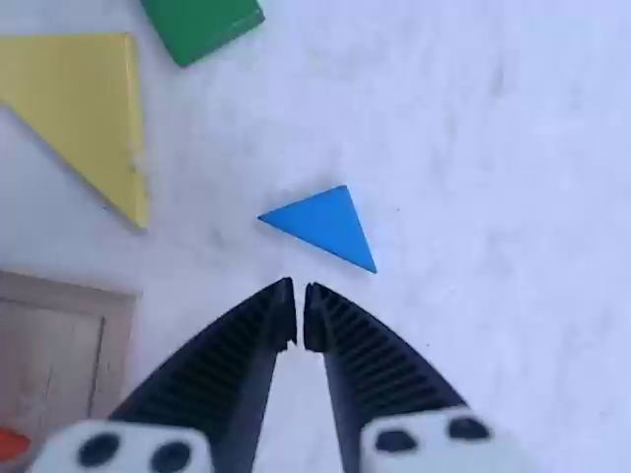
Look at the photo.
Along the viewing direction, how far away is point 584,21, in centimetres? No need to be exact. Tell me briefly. 16 cm from the camera.
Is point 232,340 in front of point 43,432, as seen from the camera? Yes
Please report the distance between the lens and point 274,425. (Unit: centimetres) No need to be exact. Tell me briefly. Depth: 17 cm.
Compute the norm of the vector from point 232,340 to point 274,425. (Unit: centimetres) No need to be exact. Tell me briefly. Close to 8 cm.
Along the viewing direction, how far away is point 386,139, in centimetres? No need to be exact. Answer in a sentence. I'd estimate 17 cm.
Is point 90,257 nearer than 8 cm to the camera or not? No
